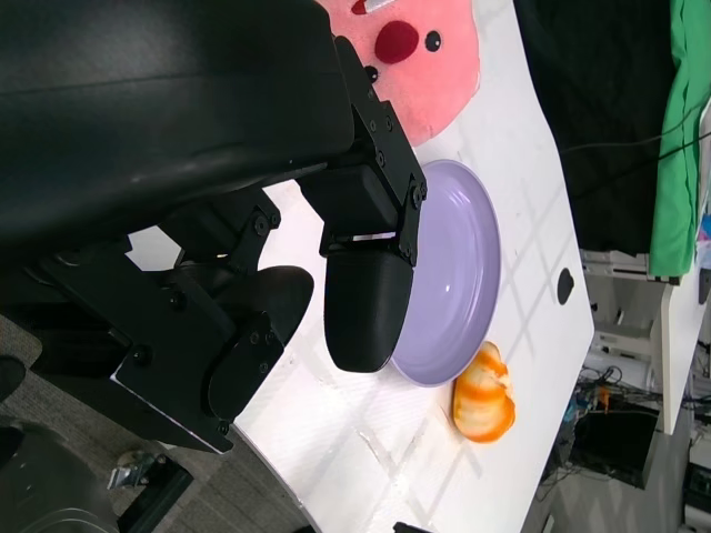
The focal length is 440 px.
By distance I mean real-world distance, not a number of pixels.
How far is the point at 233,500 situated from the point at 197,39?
126.2cm

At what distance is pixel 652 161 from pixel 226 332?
0.954 m

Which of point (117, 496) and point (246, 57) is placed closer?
point (246, 57)

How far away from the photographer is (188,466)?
1.009 metres

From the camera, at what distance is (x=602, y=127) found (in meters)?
0.820

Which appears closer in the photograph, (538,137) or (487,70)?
(487,70)

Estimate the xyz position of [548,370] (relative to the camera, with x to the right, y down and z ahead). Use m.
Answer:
(0.287, 0.160, 0.675)

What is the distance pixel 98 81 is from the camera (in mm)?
52

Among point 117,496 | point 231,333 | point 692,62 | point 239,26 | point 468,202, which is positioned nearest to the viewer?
point 239,26

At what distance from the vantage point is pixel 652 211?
35.14 inches

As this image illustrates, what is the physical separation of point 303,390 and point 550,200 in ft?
1.537

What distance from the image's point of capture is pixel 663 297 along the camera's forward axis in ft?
3.495

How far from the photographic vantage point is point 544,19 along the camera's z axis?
2.415ft

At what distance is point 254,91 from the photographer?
0.069 meters

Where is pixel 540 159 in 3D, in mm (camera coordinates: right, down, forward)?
(237, -142, 582)

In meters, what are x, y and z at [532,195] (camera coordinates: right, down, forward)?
(0.224, -0.092, 0.574)

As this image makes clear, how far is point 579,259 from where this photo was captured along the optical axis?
73.0cm

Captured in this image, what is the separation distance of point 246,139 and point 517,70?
53.1cm

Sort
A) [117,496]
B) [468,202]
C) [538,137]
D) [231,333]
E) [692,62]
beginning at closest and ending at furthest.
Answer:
[231,333]
[468,202]
[538,137]
[692,62]
[117,496]

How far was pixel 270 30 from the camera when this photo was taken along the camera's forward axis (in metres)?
0.072

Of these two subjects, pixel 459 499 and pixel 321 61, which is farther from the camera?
pixel 459 499

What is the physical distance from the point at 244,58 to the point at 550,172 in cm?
61.9

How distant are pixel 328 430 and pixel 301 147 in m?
0.300
